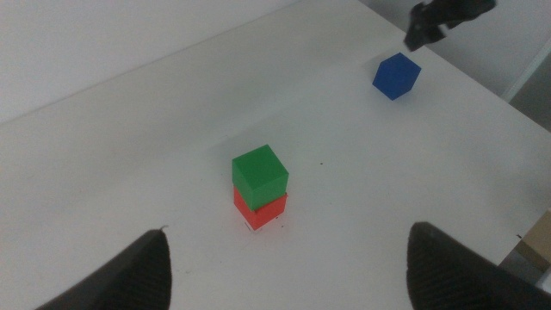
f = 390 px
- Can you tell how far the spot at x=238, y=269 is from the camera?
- The depth is 19.7 inches.
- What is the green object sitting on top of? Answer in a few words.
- A red block
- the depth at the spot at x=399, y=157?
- 24.6 inches, roughly.
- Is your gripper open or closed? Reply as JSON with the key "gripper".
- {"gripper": "open"}
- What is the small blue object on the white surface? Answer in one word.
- Cube
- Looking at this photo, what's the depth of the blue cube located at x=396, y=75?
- Estimated at 25.6 inches.
